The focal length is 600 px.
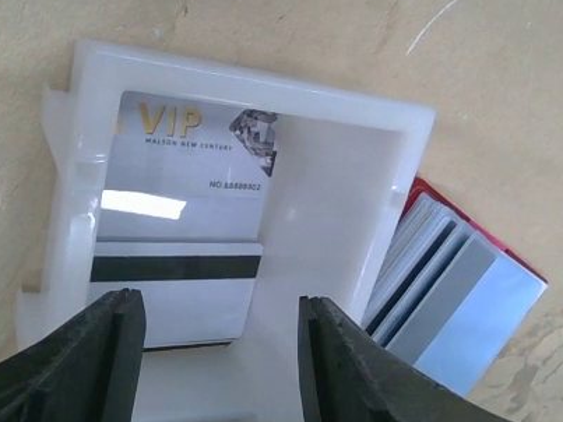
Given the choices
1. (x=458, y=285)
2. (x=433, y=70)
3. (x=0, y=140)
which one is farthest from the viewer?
(x=458, y=285)

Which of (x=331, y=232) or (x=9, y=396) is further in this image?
(x=331, y=232)

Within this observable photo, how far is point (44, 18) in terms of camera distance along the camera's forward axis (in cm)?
21.9

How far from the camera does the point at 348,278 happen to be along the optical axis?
25.5 centimetres

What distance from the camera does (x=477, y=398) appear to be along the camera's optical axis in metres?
0.451

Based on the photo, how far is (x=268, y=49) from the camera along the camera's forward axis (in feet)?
0.868

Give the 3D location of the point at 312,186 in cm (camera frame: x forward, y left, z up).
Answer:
(26.5, -1.3, 1.1)

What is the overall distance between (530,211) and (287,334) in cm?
19.3

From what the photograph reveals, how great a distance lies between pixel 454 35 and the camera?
30.7cm

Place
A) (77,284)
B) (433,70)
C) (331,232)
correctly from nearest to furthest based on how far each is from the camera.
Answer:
(77,284) → (331,232) → (433,70)

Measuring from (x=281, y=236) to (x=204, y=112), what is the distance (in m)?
0.070

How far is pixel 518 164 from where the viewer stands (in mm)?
366

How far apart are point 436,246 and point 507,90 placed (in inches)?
3.74

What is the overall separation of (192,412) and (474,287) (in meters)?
0.194

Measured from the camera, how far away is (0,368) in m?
0.092

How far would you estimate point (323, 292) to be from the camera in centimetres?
26.6

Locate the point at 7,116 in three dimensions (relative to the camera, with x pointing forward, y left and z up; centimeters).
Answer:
(22.7, 10.6, 3.7)

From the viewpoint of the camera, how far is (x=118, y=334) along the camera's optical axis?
0.408ft

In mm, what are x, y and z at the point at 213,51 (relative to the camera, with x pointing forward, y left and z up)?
(254, 29, 68)

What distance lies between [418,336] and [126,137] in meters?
0.219

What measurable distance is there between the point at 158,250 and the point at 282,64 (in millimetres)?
101

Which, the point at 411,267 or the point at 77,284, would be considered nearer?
the point at 77,284

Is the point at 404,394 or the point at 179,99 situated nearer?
the point at 404,394
